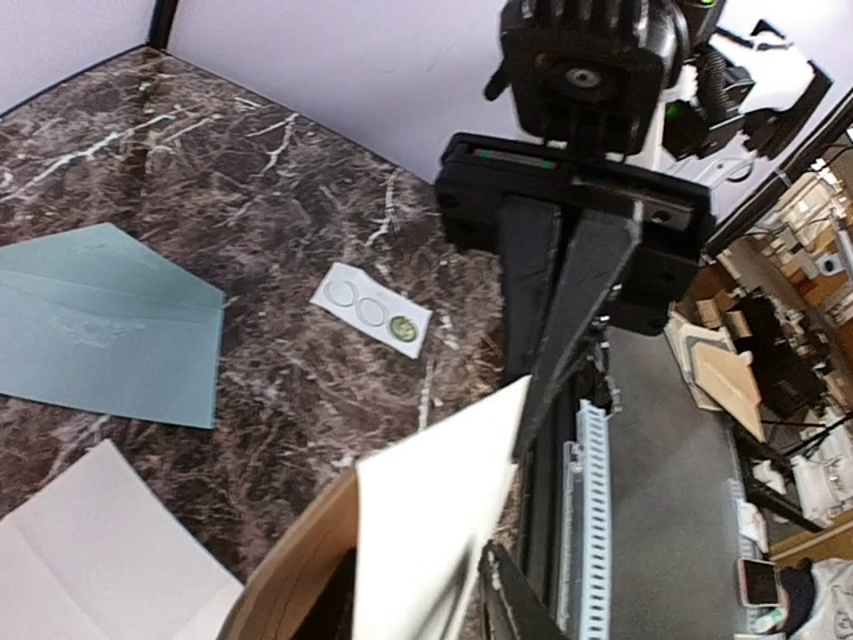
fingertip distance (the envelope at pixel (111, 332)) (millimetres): 322
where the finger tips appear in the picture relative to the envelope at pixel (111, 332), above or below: below
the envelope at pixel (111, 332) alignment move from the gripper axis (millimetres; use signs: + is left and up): [241, -44]
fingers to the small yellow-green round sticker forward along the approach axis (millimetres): 355
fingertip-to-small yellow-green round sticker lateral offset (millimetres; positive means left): 15
